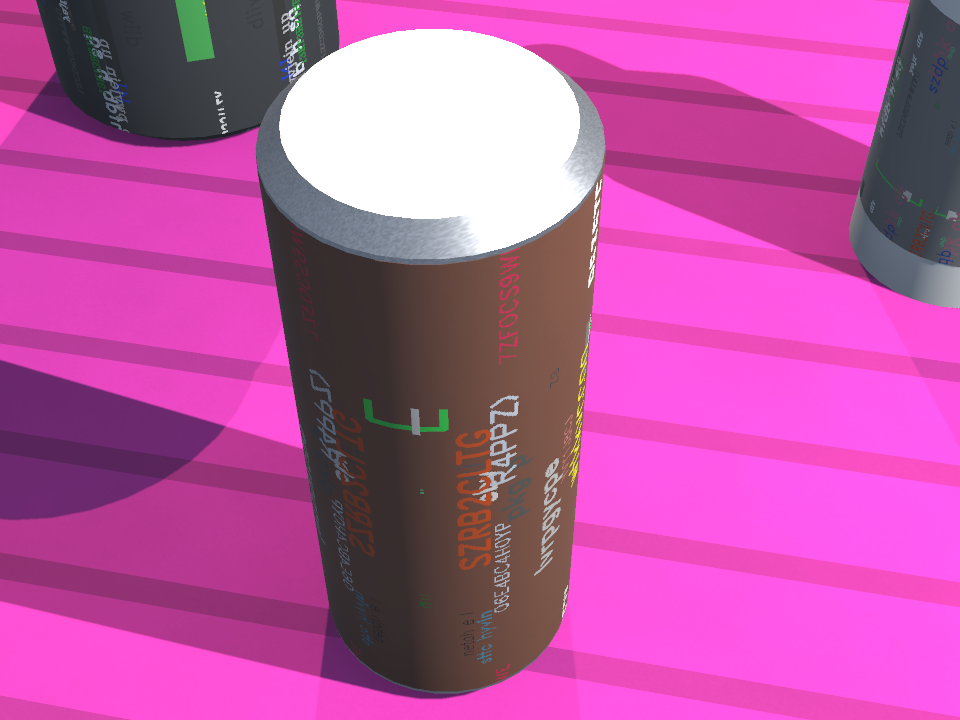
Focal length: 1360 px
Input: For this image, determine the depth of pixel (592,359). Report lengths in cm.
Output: Approximately 35.0 cm
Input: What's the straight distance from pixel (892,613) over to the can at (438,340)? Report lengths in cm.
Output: Approximately 15.1 cm
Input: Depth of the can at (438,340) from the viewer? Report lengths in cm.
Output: Approximately 20.1 cm
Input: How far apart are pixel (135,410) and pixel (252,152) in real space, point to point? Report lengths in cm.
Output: Approximately 10.1 cm
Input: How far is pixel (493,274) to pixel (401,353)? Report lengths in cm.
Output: Approximately 2.1 cm
